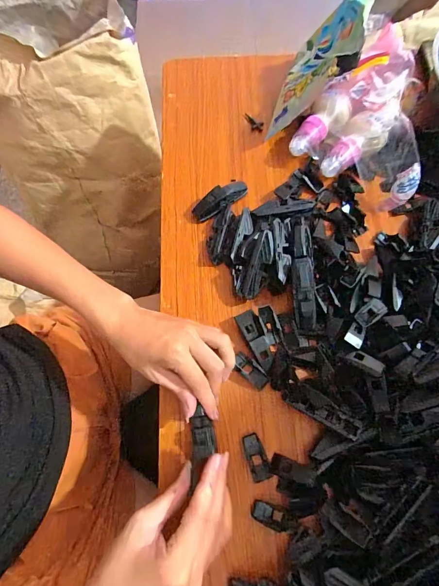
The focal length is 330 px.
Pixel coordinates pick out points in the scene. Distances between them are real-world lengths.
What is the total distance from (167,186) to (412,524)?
1.386 feet

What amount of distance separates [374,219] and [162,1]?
1722 mm

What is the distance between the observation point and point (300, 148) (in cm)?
40.0

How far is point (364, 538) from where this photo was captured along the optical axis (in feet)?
0.879

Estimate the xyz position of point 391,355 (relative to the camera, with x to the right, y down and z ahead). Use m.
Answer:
(0.164, 0.060, 0.317)

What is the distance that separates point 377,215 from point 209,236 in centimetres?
20.1

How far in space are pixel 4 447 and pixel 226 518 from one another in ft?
0.781

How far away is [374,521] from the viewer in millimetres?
273

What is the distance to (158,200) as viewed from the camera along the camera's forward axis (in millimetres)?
779

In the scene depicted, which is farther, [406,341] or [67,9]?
[67,9]

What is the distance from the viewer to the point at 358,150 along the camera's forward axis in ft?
1.280

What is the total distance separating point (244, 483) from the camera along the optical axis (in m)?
0.304

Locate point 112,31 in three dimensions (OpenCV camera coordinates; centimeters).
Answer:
(-17.0, -41.5, 52.8)

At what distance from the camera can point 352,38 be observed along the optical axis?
0.362 metres

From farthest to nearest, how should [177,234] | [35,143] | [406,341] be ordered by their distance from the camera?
[35,143] → [177,234] → [406,341]

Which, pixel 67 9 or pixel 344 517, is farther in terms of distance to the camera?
pixel 67 9

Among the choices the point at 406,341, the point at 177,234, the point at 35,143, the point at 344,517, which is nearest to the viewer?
the point at 344,517

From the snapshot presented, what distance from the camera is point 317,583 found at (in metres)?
0.256

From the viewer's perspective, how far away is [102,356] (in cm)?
50.9

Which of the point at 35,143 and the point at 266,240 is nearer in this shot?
the point at 266,240

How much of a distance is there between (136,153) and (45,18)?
33.6 cm

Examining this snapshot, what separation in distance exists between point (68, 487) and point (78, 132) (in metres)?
0.579

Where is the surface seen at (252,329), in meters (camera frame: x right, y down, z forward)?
(0.034, 0.037, 0.340)
